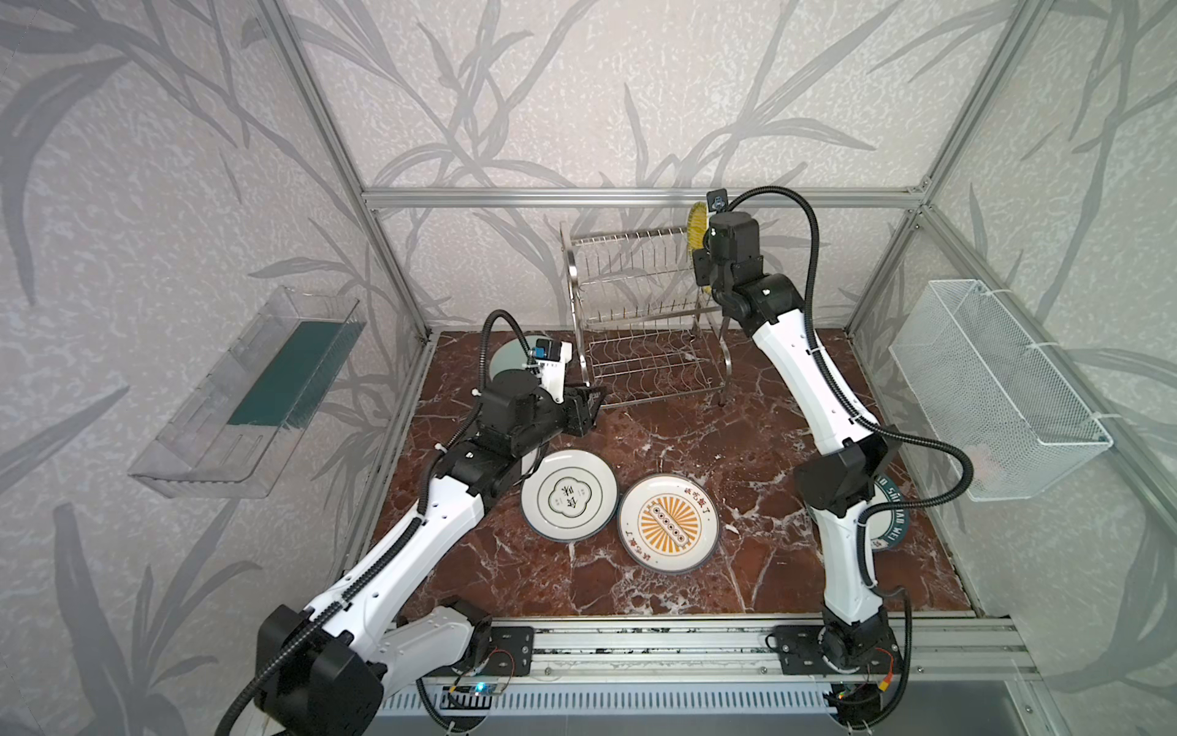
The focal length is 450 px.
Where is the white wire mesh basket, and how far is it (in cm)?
(986, 422), 80.7 cm
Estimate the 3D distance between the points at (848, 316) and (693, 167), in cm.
64.0
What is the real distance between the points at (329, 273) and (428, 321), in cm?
36.1
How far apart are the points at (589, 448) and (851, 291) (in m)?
0.806
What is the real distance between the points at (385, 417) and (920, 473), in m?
1.261
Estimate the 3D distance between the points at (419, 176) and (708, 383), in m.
0.778
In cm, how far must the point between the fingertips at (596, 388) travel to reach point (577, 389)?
8.4
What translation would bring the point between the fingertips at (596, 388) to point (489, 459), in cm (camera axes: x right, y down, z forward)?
-12.2, 7.8, -20.0
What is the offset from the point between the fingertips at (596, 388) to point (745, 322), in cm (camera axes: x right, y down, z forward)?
20.9, -9.5, -14.1
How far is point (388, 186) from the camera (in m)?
0.960
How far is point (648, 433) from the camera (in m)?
1.031
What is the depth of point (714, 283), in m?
0.654
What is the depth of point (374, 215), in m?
0.985
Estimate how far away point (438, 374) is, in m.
1.153
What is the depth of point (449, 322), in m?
1.271
